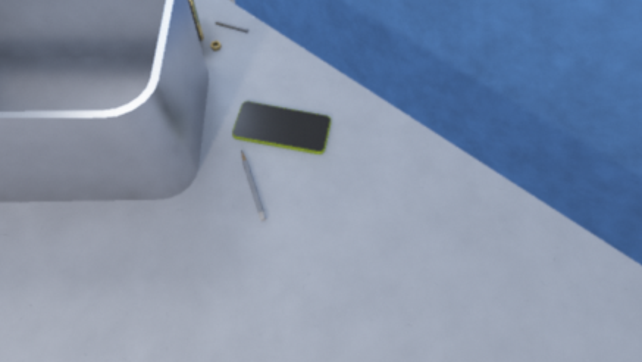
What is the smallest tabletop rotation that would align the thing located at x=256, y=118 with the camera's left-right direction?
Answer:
Approximately 11 degrees.
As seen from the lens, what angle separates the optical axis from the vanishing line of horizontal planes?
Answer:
Approximately 64 degrees.
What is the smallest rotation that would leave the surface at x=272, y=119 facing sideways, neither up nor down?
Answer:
Approximately 90 degrees.
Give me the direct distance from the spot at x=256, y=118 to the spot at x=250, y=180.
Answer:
Approximately 107 mm.
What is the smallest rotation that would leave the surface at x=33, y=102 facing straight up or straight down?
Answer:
Approximately 0 degrees.
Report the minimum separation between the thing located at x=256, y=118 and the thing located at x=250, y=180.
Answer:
Approximately 17 mm.
